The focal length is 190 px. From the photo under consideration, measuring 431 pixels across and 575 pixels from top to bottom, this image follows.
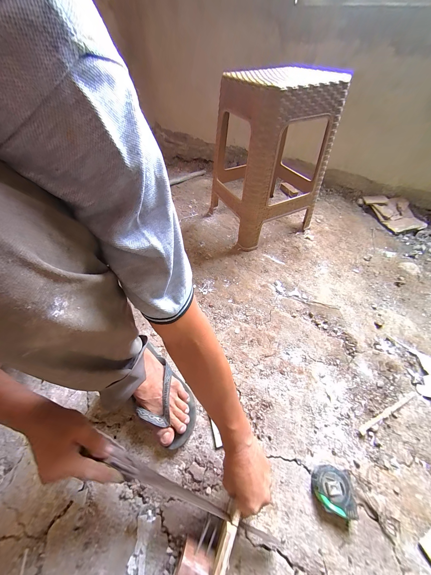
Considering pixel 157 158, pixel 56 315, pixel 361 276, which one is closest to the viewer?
pixel 56 315

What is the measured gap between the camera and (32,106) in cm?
9.8

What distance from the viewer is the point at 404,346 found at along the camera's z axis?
1.892 ft

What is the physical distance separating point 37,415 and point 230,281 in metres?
0.567

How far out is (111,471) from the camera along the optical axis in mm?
299

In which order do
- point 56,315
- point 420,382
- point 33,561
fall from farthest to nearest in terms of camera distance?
point 420,382 > point 33,561 > point 56,315

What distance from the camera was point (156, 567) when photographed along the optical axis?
0.336 m

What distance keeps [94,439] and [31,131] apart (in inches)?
15.74

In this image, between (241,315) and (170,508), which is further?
(241,315)

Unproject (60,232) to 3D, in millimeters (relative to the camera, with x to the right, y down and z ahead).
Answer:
(-105, -37, 130)

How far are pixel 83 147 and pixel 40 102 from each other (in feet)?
0.075

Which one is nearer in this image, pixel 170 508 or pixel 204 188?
pixel 170 508

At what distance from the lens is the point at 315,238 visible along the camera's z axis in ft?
2.757

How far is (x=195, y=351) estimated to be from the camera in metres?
0.261

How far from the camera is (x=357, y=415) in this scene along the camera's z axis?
1.590 feet

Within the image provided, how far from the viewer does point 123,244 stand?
0.159 metres

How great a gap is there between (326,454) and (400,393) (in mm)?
269

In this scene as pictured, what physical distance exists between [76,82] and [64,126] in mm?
22

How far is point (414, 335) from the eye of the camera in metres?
0.598

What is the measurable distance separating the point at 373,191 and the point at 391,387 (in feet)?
3.504

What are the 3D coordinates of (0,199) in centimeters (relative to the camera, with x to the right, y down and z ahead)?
(-11.6, -4.8, 10.3)

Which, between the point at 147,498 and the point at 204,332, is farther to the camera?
the point at 147,498

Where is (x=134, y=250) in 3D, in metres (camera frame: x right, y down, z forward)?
(-0.069, -0.032, 0.163)
